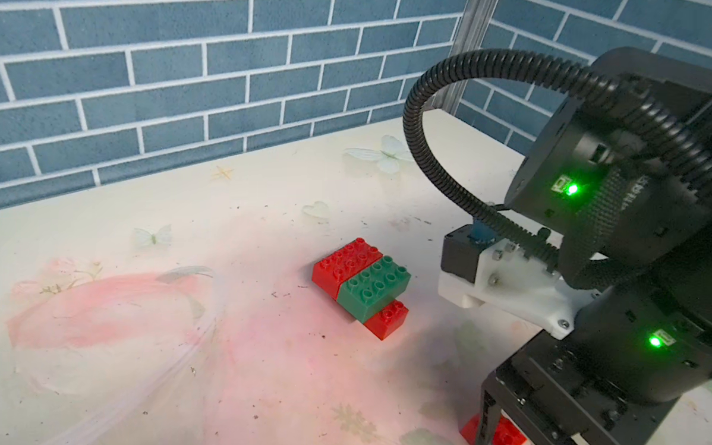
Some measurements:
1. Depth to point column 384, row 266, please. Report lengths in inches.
Approximately 14.7 inches
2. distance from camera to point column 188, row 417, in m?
Approximately 0.261 metres
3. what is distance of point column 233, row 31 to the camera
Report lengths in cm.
Approximately 48.8 centimetres
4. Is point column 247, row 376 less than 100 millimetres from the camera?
No
